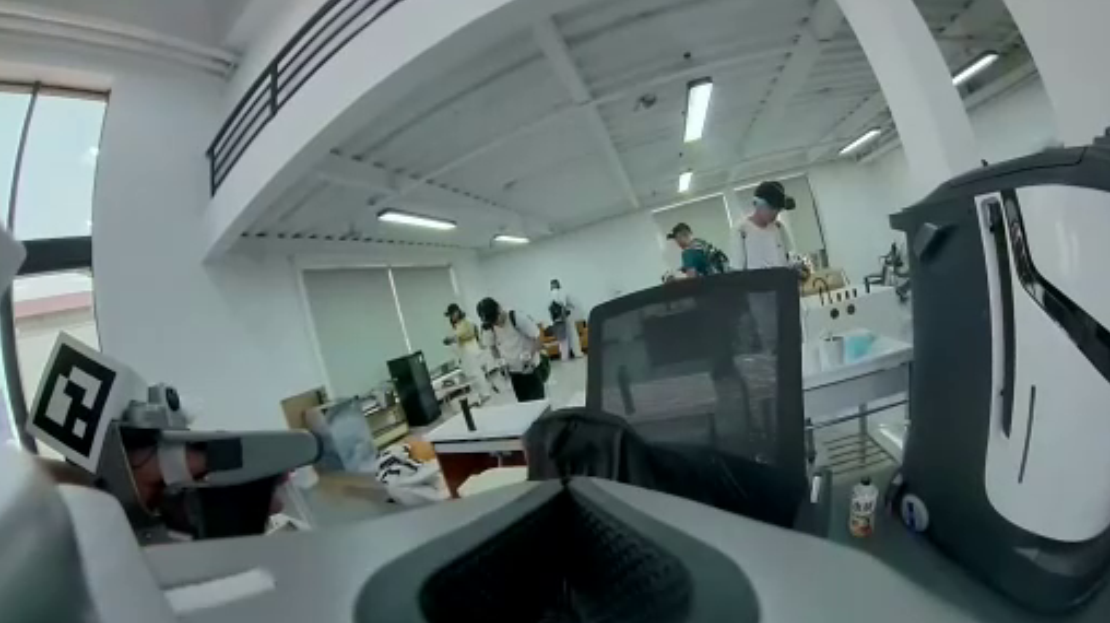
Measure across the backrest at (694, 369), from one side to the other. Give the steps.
Physical size ~ 33.1 cm
Edges: (694, 280), (694, 447)
Size in pixels = 447 - 280 = 167 px
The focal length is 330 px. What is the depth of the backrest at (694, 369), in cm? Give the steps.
Distance = focal length * physical size / size in pixels = 330 * 33.1 / 167 = 65.4 cm
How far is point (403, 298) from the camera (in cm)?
530.7
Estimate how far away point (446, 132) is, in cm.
248.9
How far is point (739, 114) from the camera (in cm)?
326.3
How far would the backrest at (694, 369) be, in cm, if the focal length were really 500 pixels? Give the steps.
Distance = focal length * physical size / size in pixels = 500 * 33.1 / 167 = 99.1 cm
